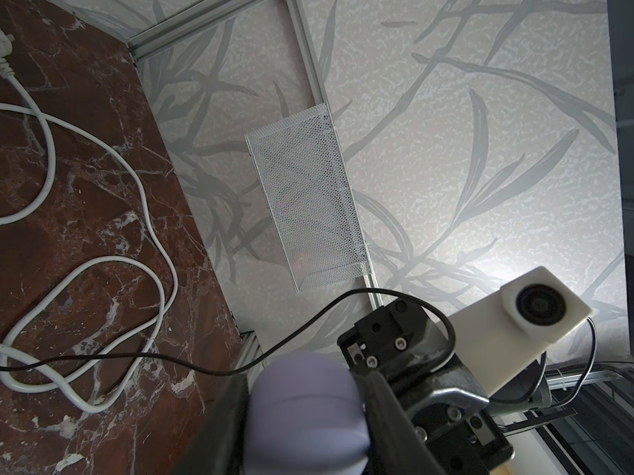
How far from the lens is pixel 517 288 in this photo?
0.161m

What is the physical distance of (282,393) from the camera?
7.7cm

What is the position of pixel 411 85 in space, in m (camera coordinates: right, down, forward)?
(0.210, -0.318, 0.600)

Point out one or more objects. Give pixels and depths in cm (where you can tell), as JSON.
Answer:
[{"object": "headset", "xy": [306, 411], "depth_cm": 7.3}, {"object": "black cable", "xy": [175, 360]}, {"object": "white cord", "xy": [52, 164]}]

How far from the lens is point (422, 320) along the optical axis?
0.589 feet

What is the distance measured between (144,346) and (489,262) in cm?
75.4

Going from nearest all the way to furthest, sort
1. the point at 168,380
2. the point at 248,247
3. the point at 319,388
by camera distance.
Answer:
1. the point at 319,388
2. the point at 168,380
3. the point at 248,247

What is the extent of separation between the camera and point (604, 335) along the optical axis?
69.5cm

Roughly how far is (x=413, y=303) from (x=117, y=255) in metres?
0.433

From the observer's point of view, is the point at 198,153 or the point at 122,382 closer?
the point at 122,382

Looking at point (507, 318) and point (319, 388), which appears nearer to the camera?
point (319, 388)

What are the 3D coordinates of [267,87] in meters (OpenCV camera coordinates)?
(-0.118, -0.332, 0.623)

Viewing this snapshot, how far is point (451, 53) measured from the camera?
580 mm

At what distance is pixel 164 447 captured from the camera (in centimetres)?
40.1

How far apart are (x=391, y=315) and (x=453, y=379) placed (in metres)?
0.067

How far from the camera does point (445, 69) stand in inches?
23.16

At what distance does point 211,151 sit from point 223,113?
0.303ft

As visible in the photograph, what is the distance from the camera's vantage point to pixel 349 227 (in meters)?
0.653
